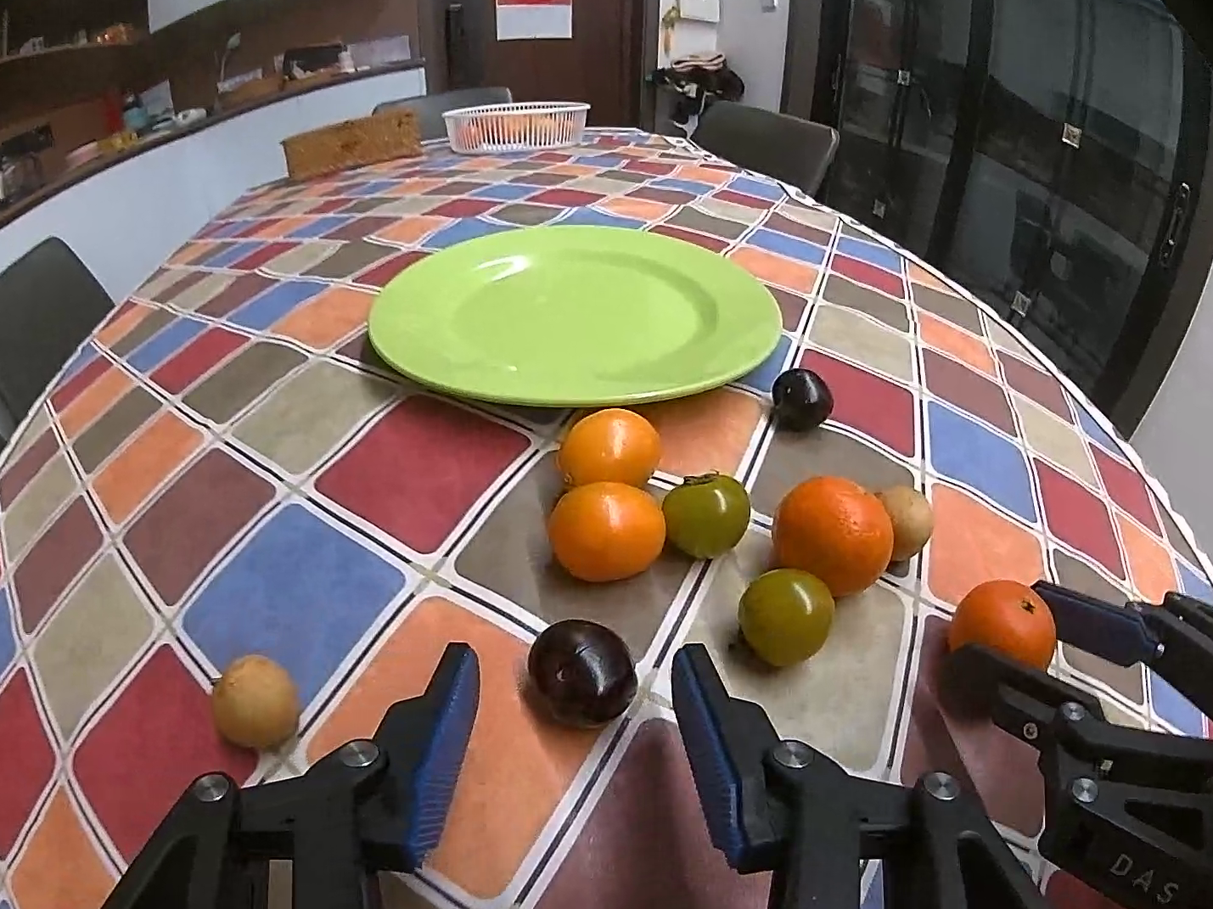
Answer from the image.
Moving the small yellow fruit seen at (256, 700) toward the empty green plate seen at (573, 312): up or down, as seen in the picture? up
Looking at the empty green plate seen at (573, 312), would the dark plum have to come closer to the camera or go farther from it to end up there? farther
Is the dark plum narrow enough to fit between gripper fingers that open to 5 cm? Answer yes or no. Yes
